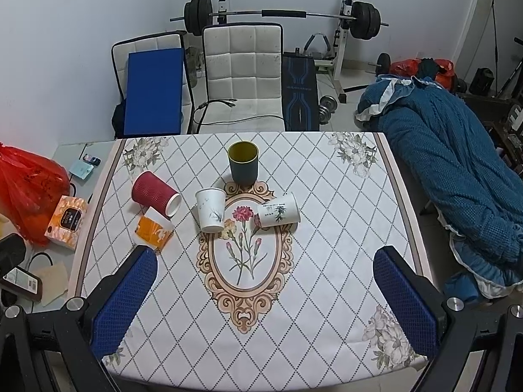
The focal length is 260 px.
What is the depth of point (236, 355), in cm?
42.4
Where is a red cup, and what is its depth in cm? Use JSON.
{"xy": [152, 191], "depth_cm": 58.0}
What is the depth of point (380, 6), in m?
1.874
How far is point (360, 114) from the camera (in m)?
1.868
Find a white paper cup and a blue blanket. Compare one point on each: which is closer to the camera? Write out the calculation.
White paper cup: at (211, 199), depth ≈ 57.8 cm
Blue blanket: at (439, 147), depth ≈ 125.2 cm
Depths: 57.8 < 125.2
Answer: white paper cup
